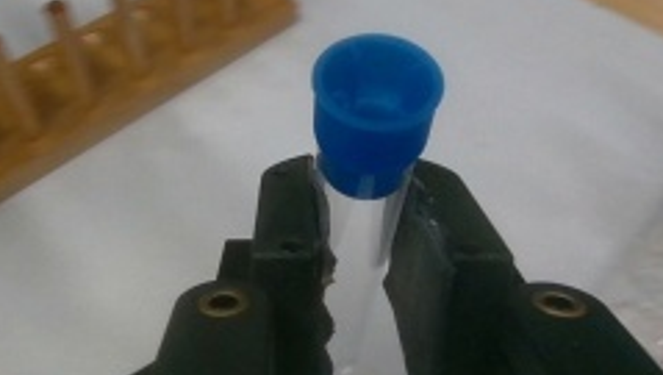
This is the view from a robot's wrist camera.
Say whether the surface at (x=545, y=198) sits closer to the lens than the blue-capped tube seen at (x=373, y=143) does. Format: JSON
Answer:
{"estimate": false}
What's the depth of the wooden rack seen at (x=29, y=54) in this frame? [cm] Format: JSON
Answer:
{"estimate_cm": 30.8}
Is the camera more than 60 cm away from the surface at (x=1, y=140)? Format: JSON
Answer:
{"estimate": false}
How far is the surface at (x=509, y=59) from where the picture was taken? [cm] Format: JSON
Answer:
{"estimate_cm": 34.8}
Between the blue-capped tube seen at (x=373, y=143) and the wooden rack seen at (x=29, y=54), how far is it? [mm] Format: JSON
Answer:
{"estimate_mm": 302}
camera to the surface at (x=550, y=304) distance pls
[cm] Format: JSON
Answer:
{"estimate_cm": 7.3}
